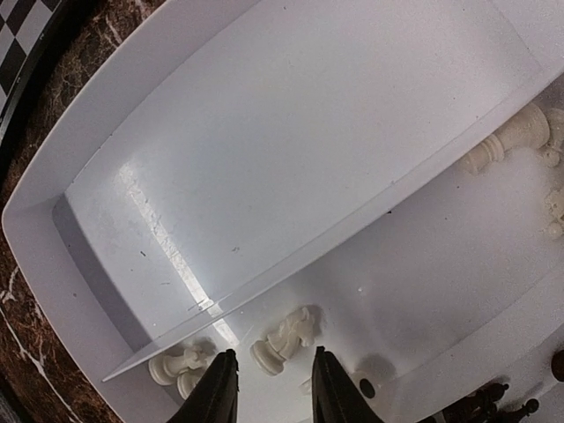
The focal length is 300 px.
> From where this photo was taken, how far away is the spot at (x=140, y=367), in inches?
5.7 in
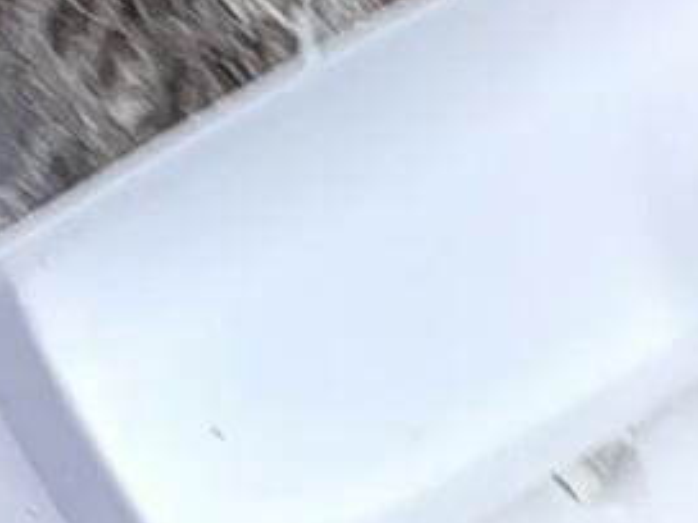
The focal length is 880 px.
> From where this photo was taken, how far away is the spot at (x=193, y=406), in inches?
8.5 in
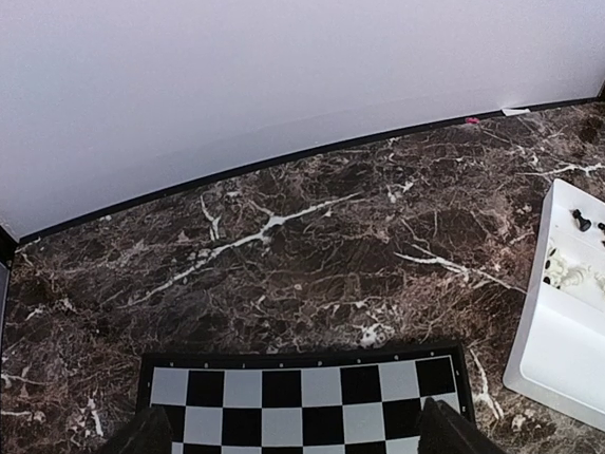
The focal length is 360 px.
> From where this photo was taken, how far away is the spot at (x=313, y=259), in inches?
14.3 in
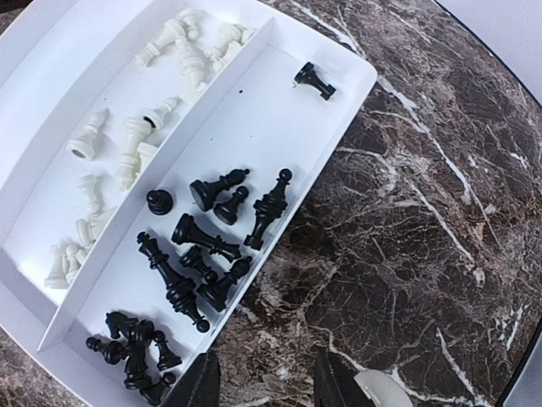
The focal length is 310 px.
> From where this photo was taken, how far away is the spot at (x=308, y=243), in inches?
7.7 in
